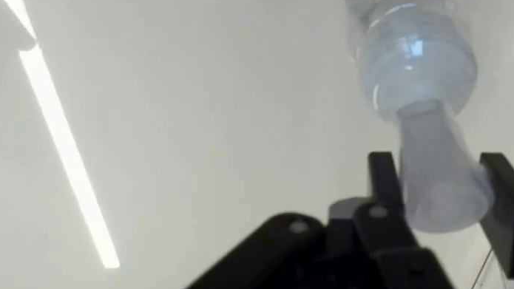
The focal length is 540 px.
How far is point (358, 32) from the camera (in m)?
0.203
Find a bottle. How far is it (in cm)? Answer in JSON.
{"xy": [413, 58], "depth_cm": 18.1}
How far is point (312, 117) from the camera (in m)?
0.384
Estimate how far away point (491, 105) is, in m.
0.373
